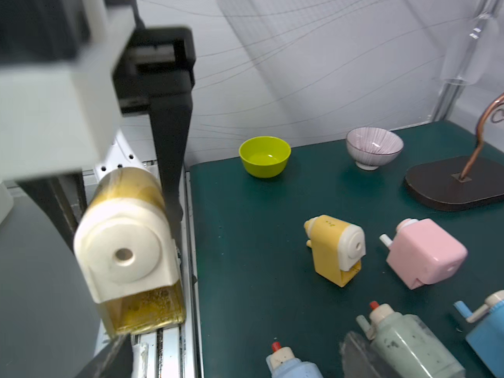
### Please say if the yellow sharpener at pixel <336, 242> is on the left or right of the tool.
right

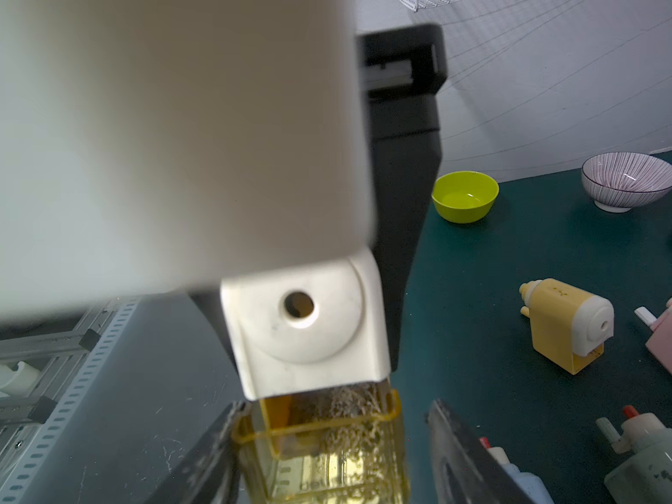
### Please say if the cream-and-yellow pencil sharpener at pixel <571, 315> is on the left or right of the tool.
right

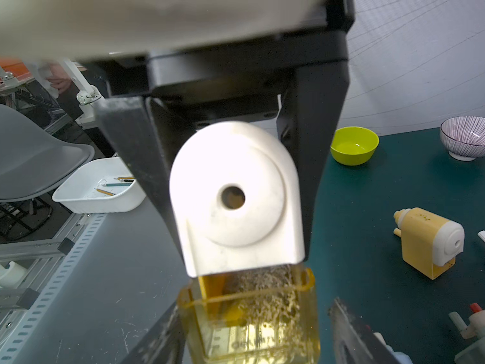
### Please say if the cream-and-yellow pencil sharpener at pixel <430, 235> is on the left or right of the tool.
right

